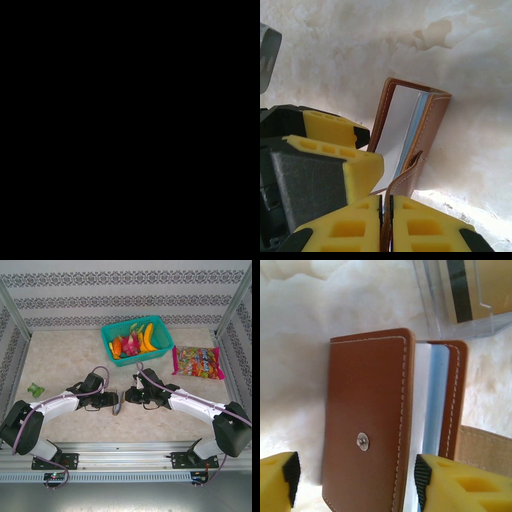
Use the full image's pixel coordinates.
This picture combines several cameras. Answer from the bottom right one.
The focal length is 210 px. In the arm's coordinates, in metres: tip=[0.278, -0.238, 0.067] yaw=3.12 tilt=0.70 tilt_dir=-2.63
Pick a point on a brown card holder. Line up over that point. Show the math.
Brown card holder: pixel (367, 417)
Going straight down, the gripper lands at: (310, 431)
Error right in the image: about 0.010 m
Error up in the image: about 0.018 m
Image right, in the arm's axes = (cos(yaw), sin(yaw)) = (cos(3.12), sin(3.12)) = (-1.000, 0.022)
Image up, in the arm's axes = (-sin(yaw), cos(yaw)) = (-0.022, -1.000)
Move = error right * image right + error up * image up = 0.010 * (-1.000, 0.022) + 0.018 * (-0.022, -1.000) = (-0.010, -0.018) m
Goal = tip + move = (0.278, -0.238) + (-0.010, -0.018) = (0.268, -0.256) m
Length of the move = sqrt((-0.010)^2 + (-0.018)^2) = 0.021 m
Lined up before the move (within 0.02 m)? 0.021 >= 0.02, so no
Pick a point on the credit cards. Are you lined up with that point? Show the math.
Credit cards: pixel (485, 286)
Going straight down, the gripper lands at: (310, 431)
Error right in the image: about 0.127 m
Error up in the image: about 0.105 m
Image right, in the arm's axes = (cos(yaw), sin(yaw)) = (cos(3.12), sin(3.12)) = (-1.000, 0.022)
Image up, in the arm's axes = (-sin(yaw), cos(yaw)) = (-0.022, -1.000)
Move = error right * image right + error up * image up = 0.127 * (-1.000, 0.022) + 0.105 * (-0.022, -1.000) = (-0.129, -0.102) m
Goal = tip + move = (0.278, -0.238) + (-0.129, -0.102) = (0.149, -0.340) m
Length of the move = sqrt((-0.129)^2 + (-0.102)^2) = 0.164 m
Lined up (within 0.02 m)? 0.164 >= 0.02, so no
